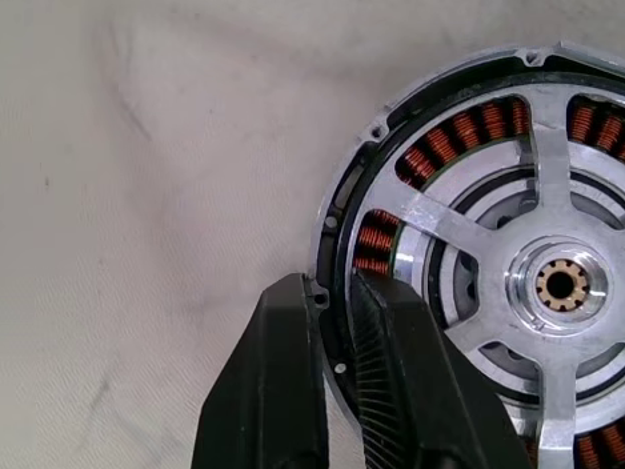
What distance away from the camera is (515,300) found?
9.8 centimetres

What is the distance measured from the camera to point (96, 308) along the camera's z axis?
0.133 metres

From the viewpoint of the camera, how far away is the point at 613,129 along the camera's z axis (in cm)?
10.5

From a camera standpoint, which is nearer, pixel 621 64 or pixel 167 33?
pixel 621 64

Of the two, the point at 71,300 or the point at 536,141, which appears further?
the point at 71,300

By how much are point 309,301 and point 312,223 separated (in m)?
0.050

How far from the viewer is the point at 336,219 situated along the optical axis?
107 mm

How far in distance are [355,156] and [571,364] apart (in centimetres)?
5.5

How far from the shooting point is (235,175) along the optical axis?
0.443ft

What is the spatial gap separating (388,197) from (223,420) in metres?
0.056

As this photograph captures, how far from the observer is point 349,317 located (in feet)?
0.336

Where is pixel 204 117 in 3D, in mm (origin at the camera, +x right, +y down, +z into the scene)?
(-28, -30, 137)

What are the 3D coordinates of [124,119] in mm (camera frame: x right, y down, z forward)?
(-49, -30, 137)

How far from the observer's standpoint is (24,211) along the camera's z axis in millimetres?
135

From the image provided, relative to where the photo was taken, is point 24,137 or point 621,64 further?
point 24,137

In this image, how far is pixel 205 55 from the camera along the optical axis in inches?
5.43

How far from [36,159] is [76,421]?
69mm

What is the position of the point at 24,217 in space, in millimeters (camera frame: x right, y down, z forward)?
(-76, -4, 135)

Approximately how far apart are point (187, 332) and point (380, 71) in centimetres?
8.2

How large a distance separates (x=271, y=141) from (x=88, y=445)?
9.1cm

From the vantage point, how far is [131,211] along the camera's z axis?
5.30 inches
